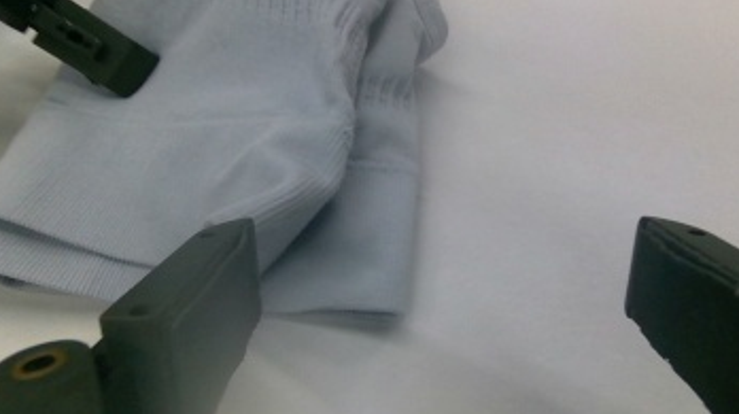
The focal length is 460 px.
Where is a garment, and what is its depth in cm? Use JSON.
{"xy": [270, 149], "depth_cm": 15.0}
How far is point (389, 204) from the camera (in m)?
0.17
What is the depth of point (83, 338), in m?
0.14
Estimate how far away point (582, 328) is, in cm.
13.9
